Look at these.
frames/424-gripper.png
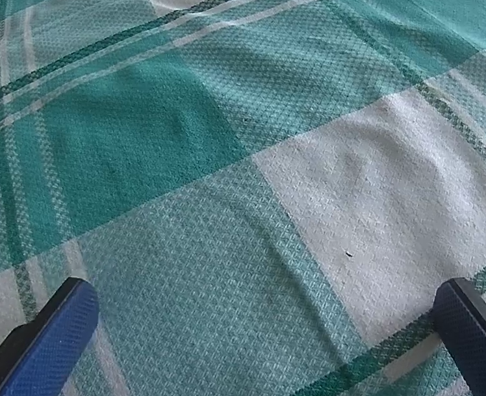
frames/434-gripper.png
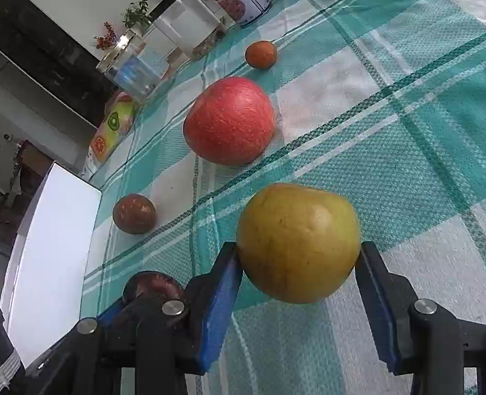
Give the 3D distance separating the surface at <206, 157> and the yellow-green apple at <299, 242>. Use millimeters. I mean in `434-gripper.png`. 143 millimetres
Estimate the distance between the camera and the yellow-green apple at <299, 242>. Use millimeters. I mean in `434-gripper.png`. 94 millimetres
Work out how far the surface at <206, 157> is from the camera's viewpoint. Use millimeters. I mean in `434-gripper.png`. 223 millimetres
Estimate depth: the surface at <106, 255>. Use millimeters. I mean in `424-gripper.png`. 126 millimetres
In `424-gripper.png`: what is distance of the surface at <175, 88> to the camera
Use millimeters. 158 millimetres
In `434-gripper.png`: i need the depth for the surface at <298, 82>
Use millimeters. 236 millimetres
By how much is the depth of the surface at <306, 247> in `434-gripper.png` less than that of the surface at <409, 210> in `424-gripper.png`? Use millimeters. 30 millimetres
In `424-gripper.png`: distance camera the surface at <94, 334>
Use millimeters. 113 millimetres
